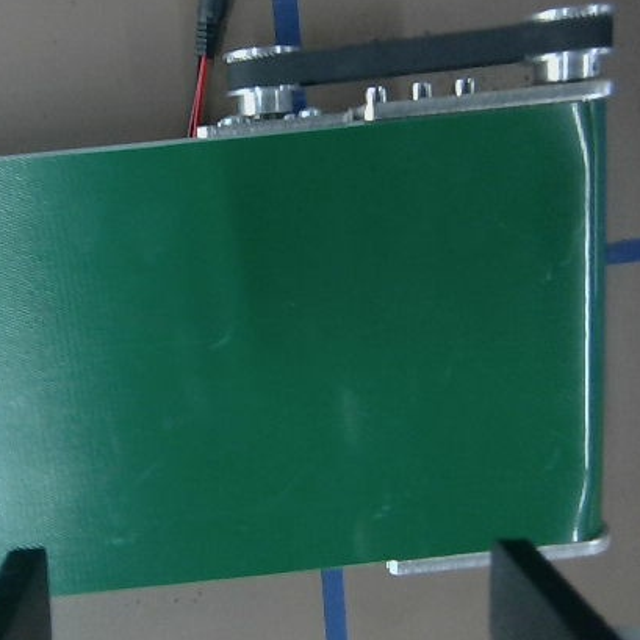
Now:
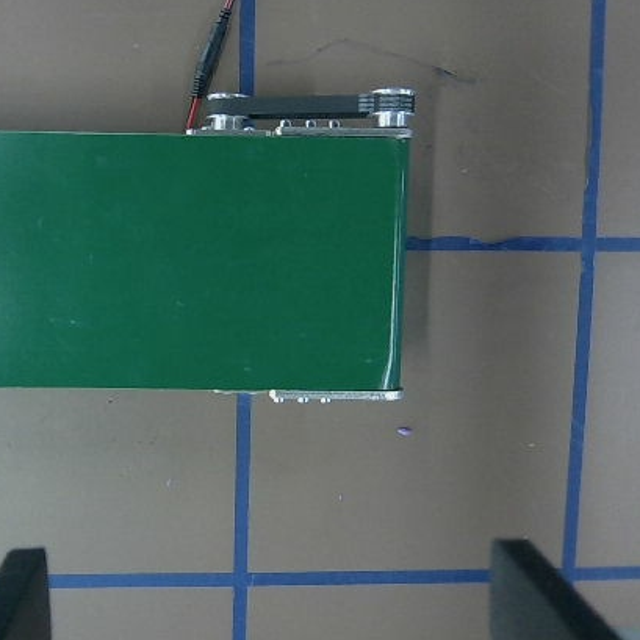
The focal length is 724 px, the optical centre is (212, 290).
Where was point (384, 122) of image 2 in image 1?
[557, 73]
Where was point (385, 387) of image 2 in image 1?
[580, 532]
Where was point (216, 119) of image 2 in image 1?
[246, 97]
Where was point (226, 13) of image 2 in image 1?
out of view
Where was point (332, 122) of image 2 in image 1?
[461, 84]
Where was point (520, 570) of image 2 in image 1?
on the gripper
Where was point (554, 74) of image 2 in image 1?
out of view
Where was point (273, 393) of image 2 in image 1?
[393, 564]
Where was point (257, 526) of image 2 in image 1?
out of view
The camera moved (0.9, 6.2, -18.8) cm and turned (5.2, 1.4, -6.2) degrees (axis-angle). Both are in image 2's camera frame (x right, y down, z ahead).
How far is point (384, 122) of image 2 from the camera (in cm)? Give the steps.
In image 1: (557, 73)
Lens distortion: small
With the camera's turn undone = (557, 73) rotated by (-5.2, -1.4, 6.2) degrees = (546, 181)
Disparity in x = 546 − 384 = 162 px
Pixels from centre = 546 − 212 = 334 px
Depth = (focal length × move right − pixels from centre × move ahead) ÷ disparity = (724 × 0.9 − 334 × (-18.8)) ÷ 162 = (651.6 − (-6279.2)) ÷ 162 = 6930.8 ÷ 162 = 42.8 cm
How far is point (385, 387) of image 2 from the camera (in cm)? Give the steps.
In image 1: (580, 532)
Lens distortion: small
With the camera's turn undone = (580, 532) rotated by (-5.2, -1.4, 6.2) degrees = (539, 643)
Disparity in y = 643 − 387 = 256 px
Pixels from centre = 643 − 290 = 353 px
Depth = (focal length × move down − pixels from centre × move ahead) ÷ disparity = (724 × 6.2 − 353 × (-18.8)) ÷ 256 = (4488.8 − (-6636.4)) ÷ 256 = 11125.2 ÷ 256 = 43.5 cm
